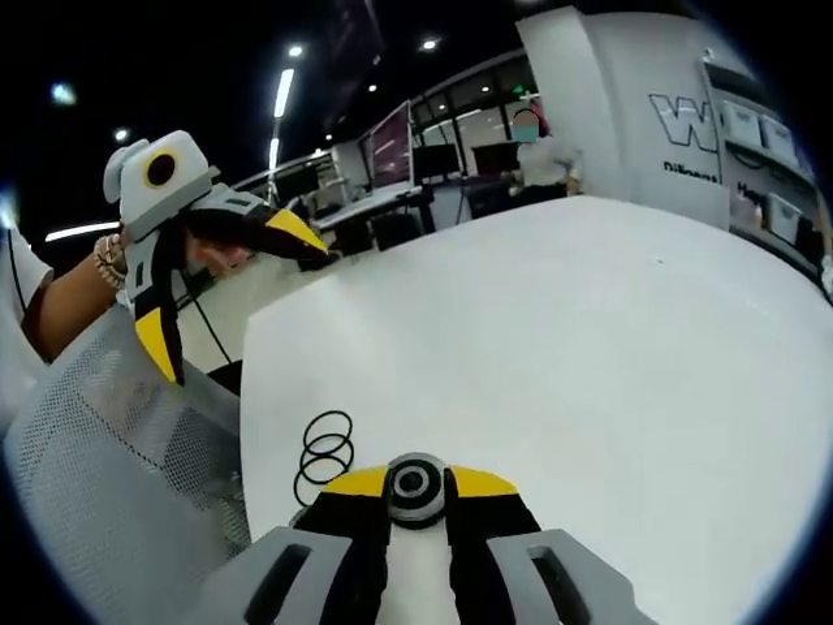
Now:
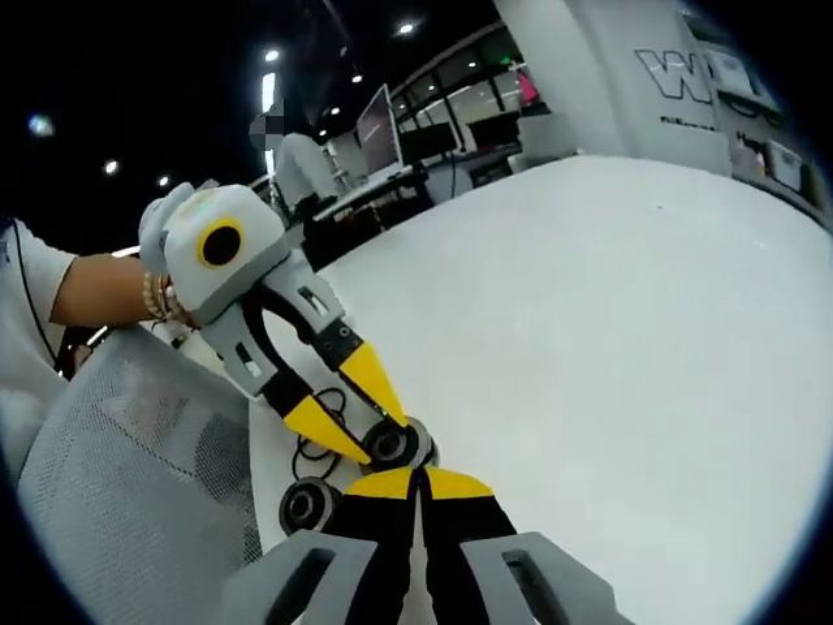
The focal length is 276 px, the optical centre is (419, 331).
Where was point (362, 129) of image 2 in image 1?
[374, 141]
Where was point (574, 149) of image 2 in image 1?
[578, 186]
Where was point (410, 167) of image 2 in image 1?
[420, 187]
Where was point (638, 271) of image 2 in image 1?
[643, 320]
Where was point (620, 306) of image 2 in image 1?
[626, 354]
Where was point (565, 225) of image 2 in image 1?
[573, 267]
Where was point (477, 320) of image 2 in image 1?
[491, 356]
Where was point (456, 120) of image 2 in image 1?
[461, 142]
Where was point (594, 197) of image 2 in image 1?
[599, 240]
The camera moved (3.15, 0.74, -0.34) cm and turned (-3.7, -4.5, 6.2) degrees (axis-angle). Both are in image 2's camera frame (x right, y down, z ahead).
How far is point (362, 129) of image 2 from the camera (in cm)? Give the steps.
Match in image 1: (374, 141)
Lens distortion: too large to triangulate
Depth by eye ≈ 70.9 cm
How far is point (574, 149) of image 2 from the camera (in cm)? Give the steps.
Match in image 1: (578, 186)
Lens distortion: too large to triangulate
Depth by eye ≈ 143.3 cm
